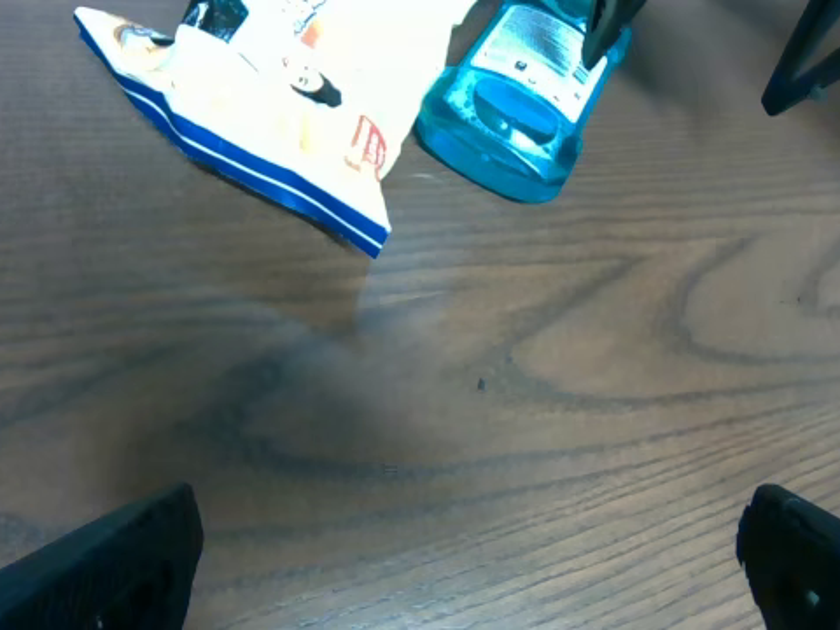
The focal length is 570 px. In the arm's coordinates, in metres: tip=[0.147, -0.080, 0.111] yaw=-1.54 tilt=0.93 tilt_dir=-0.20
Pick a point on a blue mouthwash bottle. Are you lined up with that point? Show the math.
Blue mouthwash bottle: at (508, 102)
Spot straight below the gripper: (366, 550)
Offset right in the image ~ 0.044 m
Offset up in the image ~ 0.190 m
Image right, in the arm's axes = (cos(yaw), sin(yaw)) = (cos(-1.54), sin(-1.54)) = (0.031, -1.000)
Image up, in the arm's axes = (-sin(yaw), cos(yaw)) = (1.000, 0.031)
Move = offset right * image right + offset up * image up = 0.044 * (0.031, -1.000) + 0.190 * (1.000, 0.031) = (0.191, -0.038) m
Target = tip + move = (0.147, -0.080) + (0.191, -0.038) = (0.338, -0.118) m
Distance to move = sqrt(0.191**2 + (-0.038)**2) = 0.195 m
Lined up (within 0.02 m)? 0.195 >= 0.02, so no
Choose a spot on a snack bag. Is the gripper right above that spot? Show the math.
Snack bag: at (282, 86)
Spot straight below the gripper: (366, 550)
Offset right in the image ~ -0.050 m
Offset up in the image ~ 0.153 m
Image right, in the arm's axes = (cos(yaw), sin(yaw)) = (cos(-1.54), sin(-1.54)) = (0.031, -1.000)
Image up, in the arm's axes = (-sin(yaw), cos(yaw)) = (1.000, 0.031)
Move = offset right * image right + offset up * image up = -0.050 * (0.031, -1.000) + 0.153 * (1.000, 0.031) = (0.151, 0.055) m
Target = tip + move = (0.147, -0.080) + (0.151, 0.055) = (0.298, -0.025) m
Distance to move = sqrt(0.151**2 + 0.055**2) = 0.161 m
Lined up (within 0.02 m)? 0.161 >= 0.02, so no
